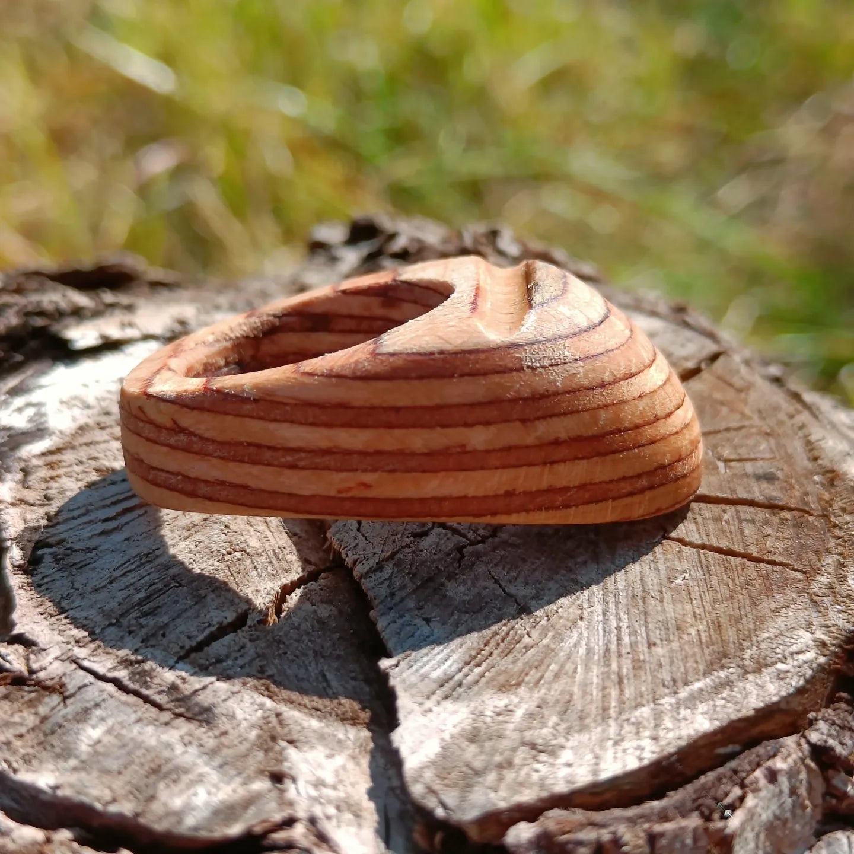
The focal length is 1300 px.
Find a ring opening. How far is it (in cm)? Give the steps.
Location: (312, 327)
Edge pixels: (174, 368), (451, 286)
Apparent size = sqrt((451 - 174)**2 + (368 - 286)**2) = 289 px
Physical size ~ 2.2 cm
Depth = focal length * physical size / apparent size = 1300 * 2.2 / 289 = 9.9 cm
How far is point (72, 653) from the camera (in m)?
0.083
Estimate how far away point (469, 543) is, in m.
0.092
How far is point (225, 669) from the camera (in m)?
0.082
